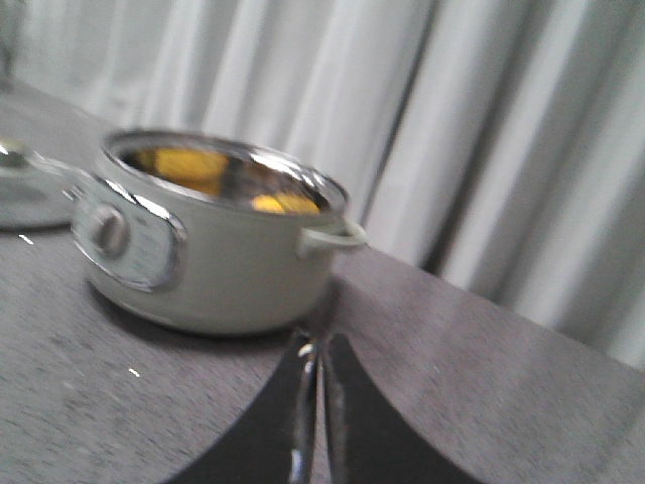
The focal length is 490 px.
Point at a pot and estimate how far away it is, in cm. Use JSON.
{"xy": [212, 236], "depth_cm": 38.1}
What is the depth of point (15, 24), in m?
1.213
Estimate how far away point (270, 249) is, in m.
0.399
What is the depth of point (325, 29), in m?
0.819
